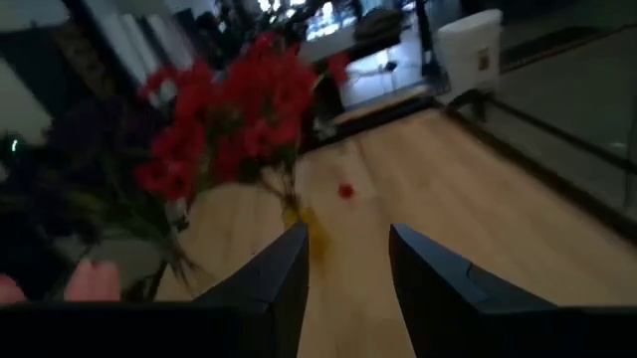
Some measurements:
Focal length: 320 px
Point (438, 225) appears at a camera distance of 53.1 cm.
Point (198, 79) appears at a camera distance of 30.9 cm.
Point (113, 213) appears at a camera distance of 40.7 cm.
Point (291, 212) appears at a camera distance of 53.7 cm.
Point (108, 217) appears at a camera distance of 40.4 cm.
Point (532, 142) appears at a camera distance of 198.6 cm.
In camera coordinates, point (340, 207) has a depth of 65.7 cm.
